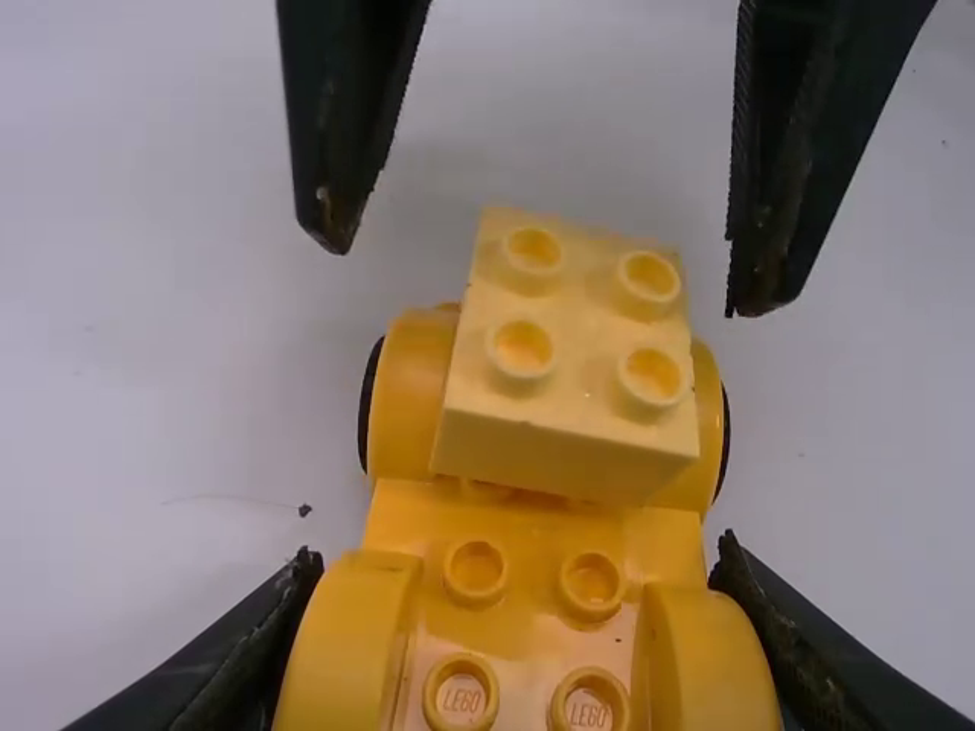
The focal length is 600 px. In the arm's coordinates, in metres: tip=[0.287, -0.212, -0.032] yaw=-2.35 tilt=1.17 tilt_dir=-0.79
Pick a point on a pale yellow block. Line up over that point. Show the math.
Pale yellow block: pixel (564, 366)
Spot straight below the gripper: (503, 587)
Error right in the image ≈ 0.008 m
Error up in the image ≈ 0.015 m
Image right, in the arm's axes = (cos(yaw), sin(yaw)) = (cos(-2.35), sin(-2.35)) = (-0.703, -0.711)
Image up, in the arm's axes = (-sin(yaw), cos(yaw)) = (0.711, -0.703)
Move = error right × image right + error up × image up = 0.008 × (-0.703, -0.711) + 0.015 × (0.711, -0.703) = (0.005, -0.016) m
Target = tip + move = (0.287, -0.212) + (0.005, -0.016) = (0.292, -0.228) m
Length of the move = √(0.005² + (-0.016)²) = 0.017 m
Lined up before the move (within 0.02 m)? 0.017 < 0.02, so yes
